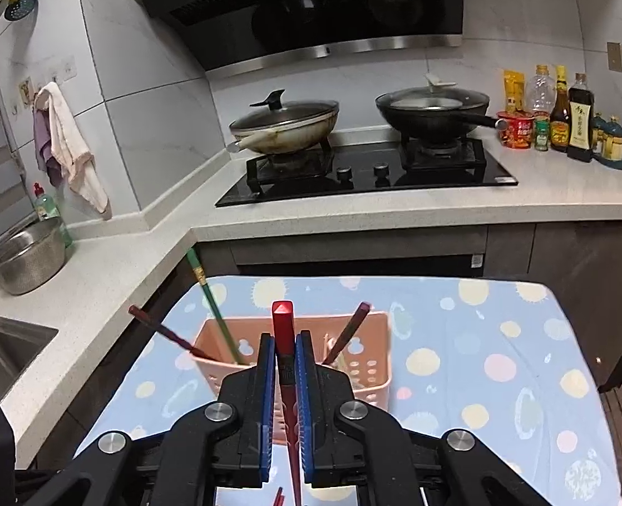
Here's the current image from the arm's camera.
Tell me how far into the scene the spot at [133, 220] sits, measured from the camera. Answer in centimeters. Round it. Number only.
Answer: 82
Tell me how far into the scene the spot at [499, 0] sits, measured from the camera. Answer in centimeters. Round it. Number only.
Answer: 81
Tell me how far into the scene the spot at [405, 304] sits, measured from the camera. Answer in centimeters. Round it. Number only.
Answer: 53
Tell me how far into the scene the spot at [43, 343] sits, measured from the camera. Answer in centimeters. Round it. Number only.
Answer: 48
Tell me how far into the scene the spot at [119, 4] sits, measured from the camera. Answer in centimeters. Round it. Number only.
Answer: 65
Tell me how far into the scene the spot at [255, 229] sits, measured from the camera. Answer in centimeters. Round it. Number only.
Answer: 77
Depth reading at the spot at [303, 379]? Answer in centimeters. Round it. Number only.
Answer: 9
